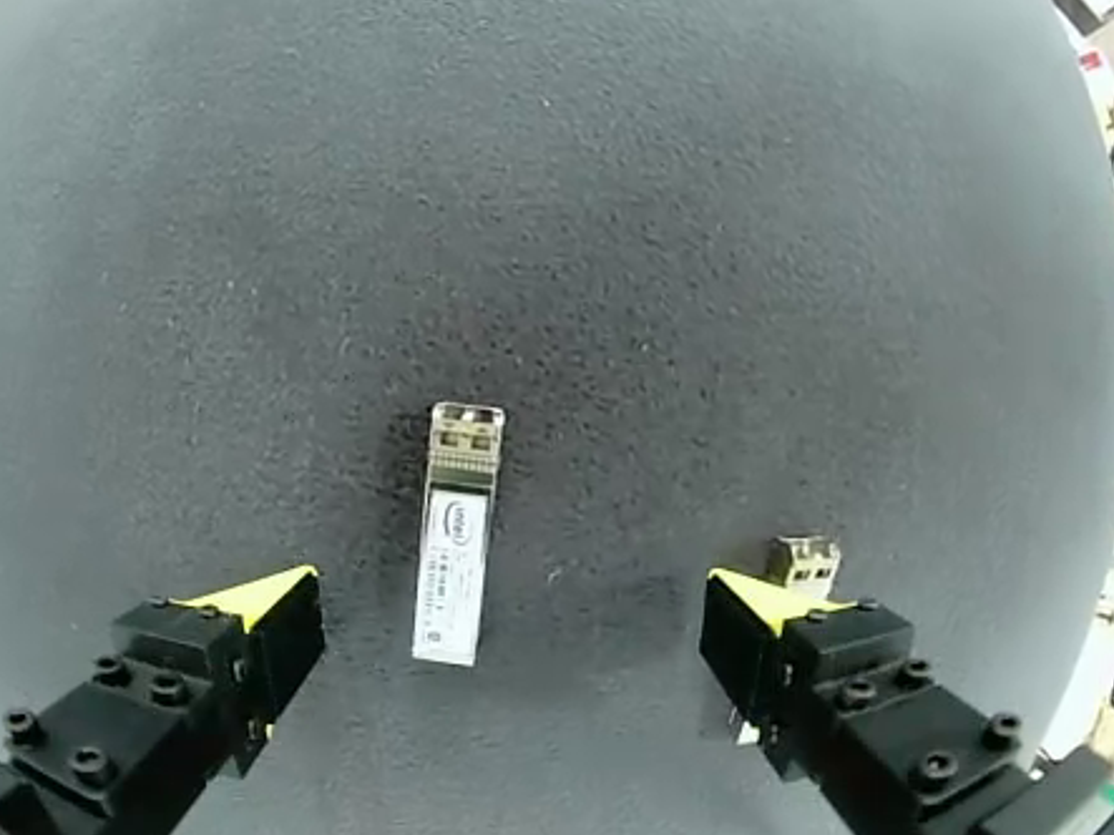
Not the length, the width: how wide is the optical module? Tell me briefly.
Looks like 1.3 centimeters.
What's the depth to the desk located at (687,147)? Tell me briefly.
Around 11.3 centimeters.
